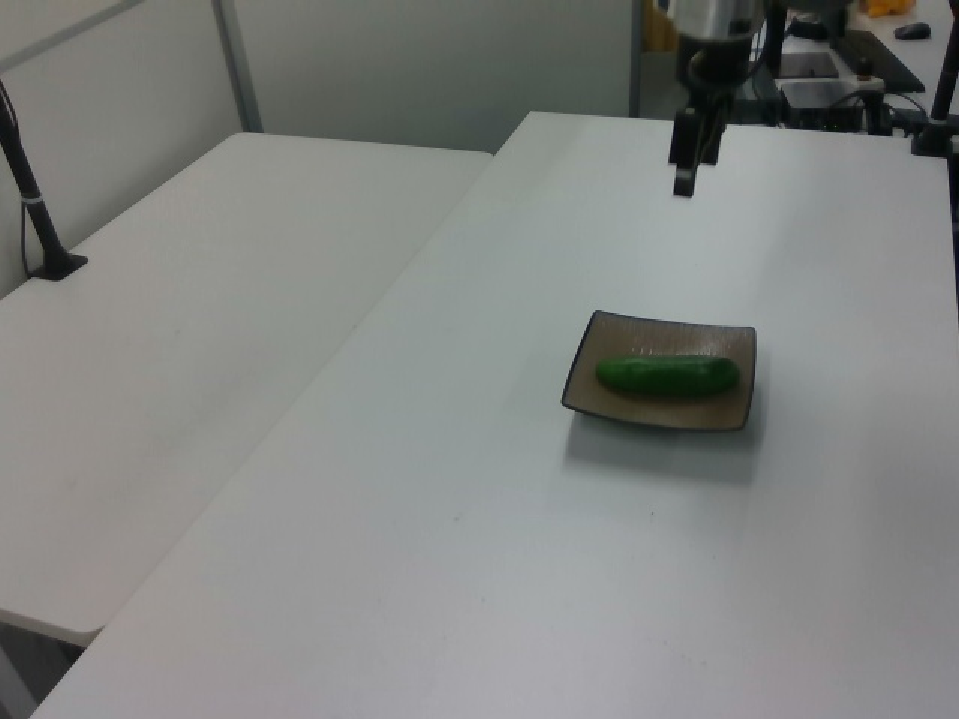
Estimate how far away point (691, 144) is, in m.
0.950
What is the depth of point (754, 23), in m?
0.908
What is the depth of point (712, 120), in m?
0.973
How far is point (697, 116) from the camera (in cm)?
93.7
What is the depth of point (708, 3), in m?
0.892
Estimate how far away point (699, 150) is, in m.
0.975
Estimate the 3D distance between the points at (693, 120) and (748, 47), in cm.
9.2
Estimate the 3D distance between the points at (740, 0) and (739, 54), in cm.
5.8
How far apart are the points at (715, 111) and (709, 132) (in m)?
0.023
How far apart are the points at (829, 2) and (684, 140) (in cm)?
20.2
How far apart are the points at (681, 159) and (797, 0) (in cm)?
20.8
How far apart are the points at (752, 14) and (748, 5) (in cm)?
1.3
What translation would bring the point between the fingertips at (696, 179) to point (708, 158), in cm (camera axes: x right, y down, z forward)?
2.0, -3.0, 2.7
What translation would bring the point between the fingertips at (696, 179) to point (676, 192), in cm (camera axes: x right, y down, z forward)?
-3.1, 2.3, -3.9
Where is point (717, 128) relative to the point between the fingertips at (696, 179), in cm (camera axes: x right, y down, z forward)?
2.5, -5.9, 0.3
